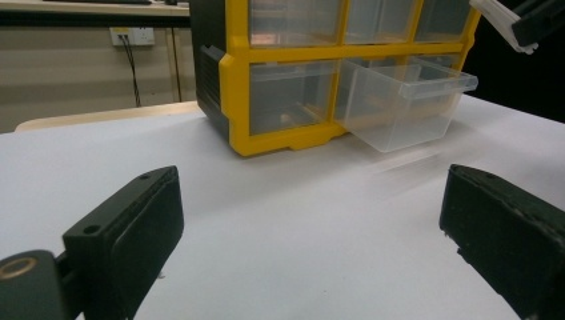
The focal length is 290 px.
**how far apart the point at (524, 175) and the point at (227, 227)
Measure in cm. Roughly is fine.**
About 35 cm.

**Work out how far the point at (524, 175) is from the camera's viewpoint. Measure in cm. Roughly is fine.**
About 34 cm.

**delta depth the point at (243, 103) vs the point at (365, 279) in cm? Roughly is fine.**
About 9 cm.

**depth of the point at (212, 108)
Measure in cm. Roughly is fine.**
About 35 cm.

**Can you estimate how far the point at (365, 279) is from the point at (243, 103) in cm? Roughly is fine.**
About 19 cm.

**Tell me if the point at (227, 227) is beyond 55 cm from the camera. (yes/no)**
No.

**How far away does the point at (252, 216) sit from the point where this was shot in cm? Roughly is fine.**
About 25 cm.

